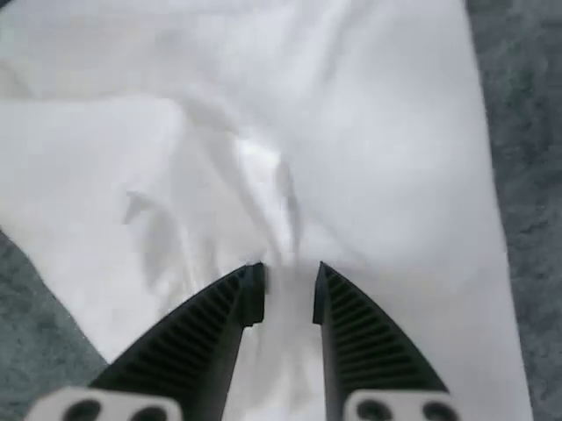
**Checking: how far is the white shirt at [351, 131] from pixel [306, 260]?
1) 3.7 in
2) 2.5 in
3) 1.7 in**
3

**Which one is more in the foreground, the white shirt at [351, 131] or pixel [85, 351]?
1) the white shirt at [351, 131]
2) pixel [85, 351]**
1

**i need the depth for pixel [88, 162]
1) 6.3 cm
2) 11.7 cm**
2

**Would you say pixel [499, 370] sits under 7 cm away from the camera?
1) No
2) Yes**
1

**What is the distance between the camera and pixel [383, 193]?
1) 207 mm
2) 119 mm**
2

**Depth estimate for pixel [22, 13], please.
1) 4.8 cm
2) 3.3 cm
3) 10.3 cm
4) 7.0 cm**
3

